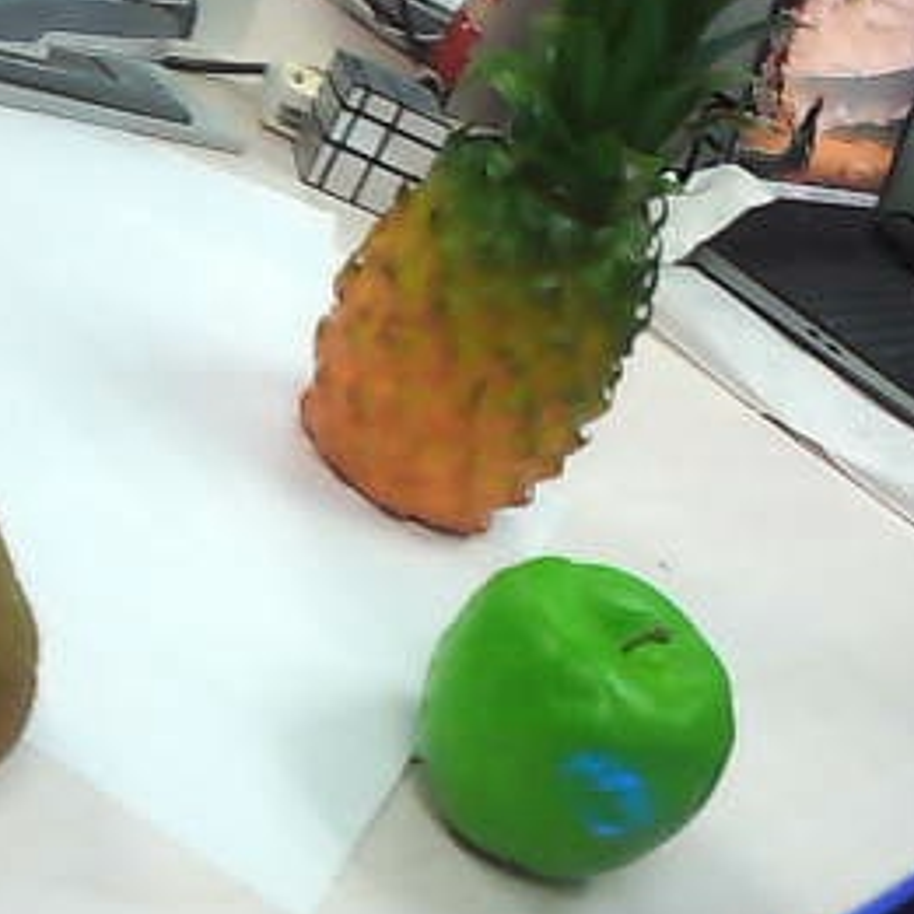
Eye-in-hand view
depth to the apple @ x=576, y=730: 0.38 metres.
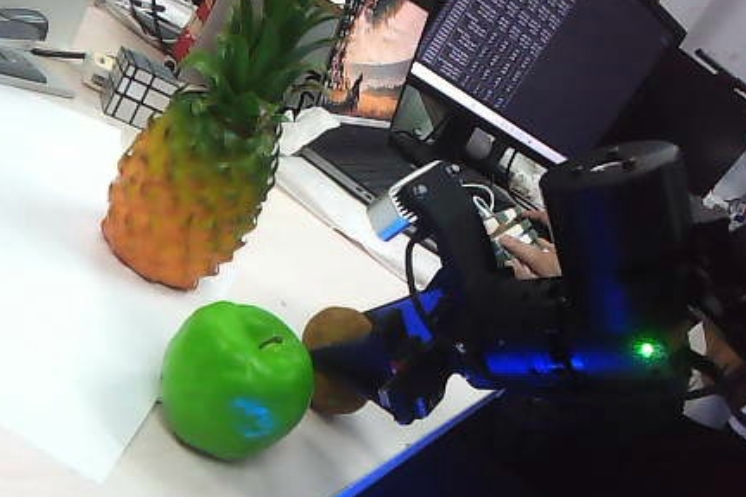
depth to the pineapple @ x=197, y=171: 0.50 metres.
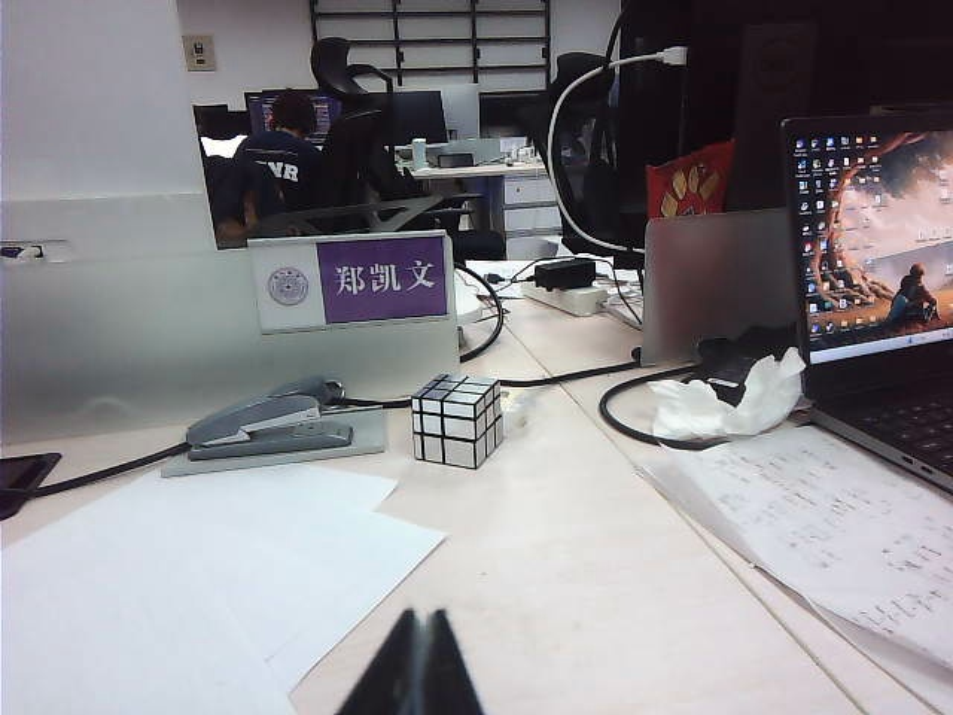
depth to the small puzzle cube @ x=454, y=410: 0.53 metres.
